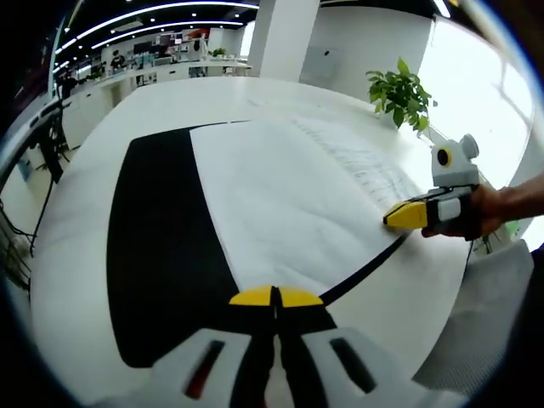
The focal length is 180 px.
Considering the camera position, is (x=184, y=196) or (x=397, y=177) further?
(x=397, y=177)

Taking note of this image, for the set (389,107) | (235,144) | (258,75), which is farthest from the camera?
(258,75)

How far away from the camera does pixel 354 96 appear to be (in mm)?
2265

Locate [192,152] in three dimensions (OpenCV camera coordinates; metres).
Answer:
(-0.111, -0.070, 0.218)

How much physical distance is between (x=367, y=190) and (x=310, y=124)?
0.670 ft

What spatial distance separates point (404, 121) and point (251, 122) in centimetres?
80.9

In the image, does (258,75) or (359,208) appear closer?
(359,208)

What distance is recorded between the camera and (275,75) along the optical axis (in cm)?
229.1

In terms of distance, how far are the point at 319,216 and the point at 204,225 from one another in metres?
0.110

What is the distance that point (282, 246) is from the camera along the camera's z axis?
14.6 centimetres

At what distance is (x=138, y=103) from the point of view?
369mm

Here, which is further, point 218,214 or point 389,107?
point 389,107

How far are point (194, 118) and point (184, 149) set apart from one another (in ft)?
0.408

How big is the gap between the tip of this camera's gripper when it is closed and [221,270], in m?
0.045

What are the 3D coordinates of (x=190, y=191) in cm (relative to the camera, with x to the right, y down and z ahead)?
(-8.6, -1.3, 17.1)

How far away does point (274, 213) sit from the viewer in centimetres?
17.0

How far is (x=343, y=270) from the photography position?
139mm

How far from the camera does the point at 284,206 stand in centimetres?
17.7

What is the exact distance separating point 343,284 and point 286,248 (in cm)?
5.9

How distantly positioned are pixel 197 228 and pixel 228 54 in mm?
6437

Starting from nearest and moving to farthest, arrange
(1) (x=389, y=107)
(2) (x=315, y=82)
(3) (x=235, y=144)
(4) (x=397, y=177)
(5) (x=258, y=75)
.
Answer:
(3) (x=235, y=144)
(4) (x=397, y=177)
(1) (x=389, y=107)
(5) (x=258, y=75)
(2) (x=315, y=82)

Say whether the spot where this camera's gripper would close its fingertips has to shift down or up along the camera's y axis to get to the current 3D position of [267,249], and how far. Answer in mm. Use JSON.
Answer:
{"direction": "up", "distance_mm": 22}

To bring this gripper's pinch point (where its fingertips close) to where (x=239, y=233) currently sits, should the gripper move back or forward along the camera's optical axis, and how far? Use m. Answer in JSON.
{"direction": "forward", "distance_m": 0.033}

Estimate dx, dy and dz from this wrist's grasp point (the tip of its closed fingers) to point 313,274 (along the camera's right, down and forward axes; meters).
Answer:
(0.028, -0.002, 0.018)

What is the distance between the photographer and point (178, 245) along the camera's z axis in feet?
0.425

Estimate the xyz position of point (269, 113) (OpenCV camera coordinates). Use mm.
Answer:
(-10, -209, 377)

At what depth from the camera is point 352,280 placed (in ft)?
0.451
